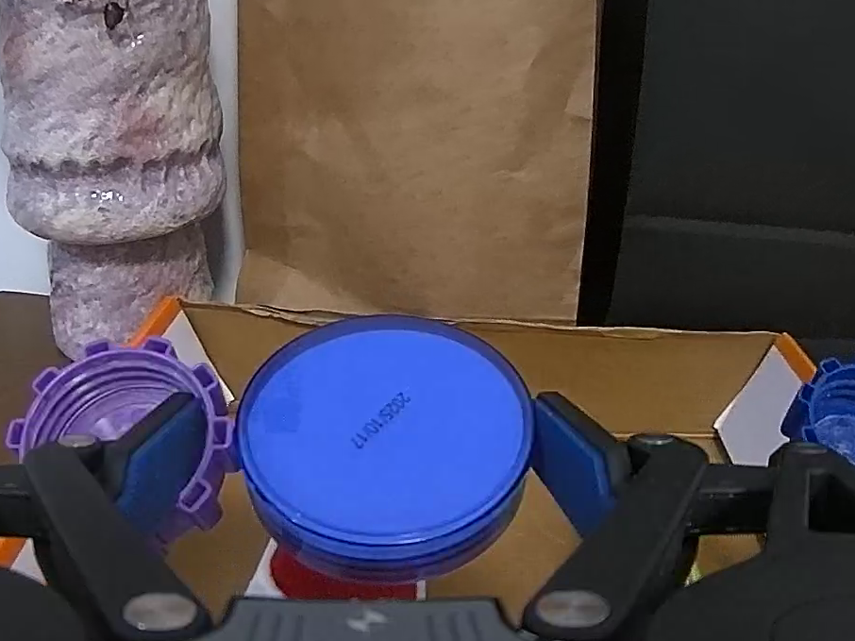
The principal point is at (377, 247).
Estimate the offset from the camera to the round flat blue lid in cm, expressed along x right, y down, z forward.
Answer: 0.3, 4.2, 13.8
